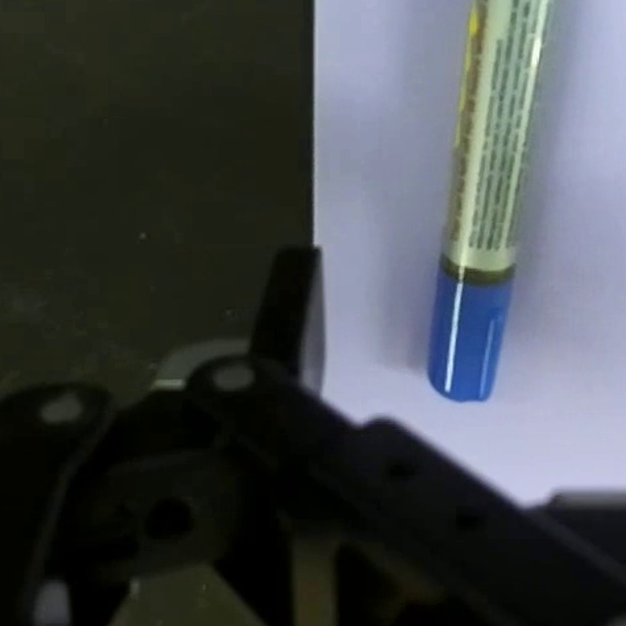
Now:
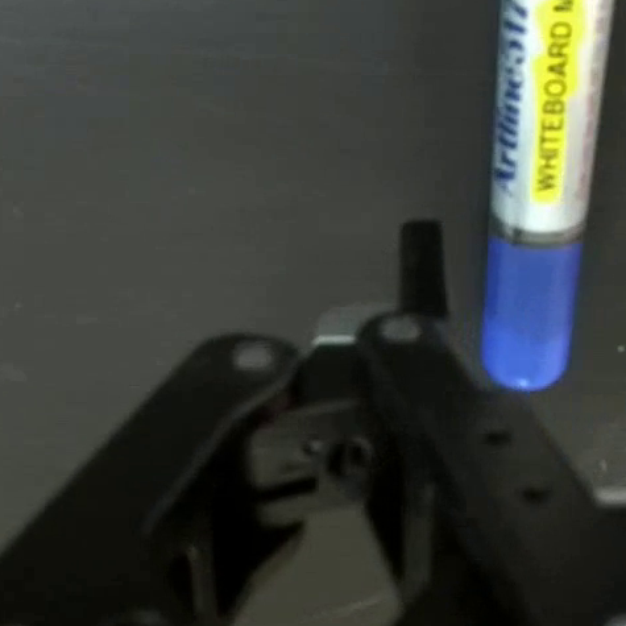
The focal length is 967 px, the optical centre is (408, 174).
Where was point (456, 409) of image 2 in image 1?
on the gripper
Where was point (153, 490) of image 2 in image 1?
on the gripper
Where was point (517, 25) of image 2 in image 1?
moved
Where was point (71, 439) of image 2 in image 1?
out of view
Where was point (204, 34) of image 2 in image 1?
out of view
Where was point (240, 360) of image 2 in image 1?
on the gripper
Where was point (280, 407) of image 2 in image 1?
on the gripper
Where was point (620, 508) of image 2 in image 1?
on the gripper
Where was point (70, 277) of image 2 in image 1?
out of view
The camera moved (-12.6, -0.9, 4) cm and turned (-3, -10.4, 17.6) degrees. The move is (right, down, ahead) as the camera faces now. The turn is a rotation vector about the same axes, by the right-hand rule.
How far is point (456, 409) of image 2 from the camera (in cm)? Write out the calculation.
Match in image 1: it moves with the camera, so can't triangulate
Depth: about 10.1 cm
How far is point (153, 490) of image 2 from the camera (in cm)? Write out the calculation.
Match in image 1: it moves with the camera, so can't triangulate
Depth: about 9.4 cm
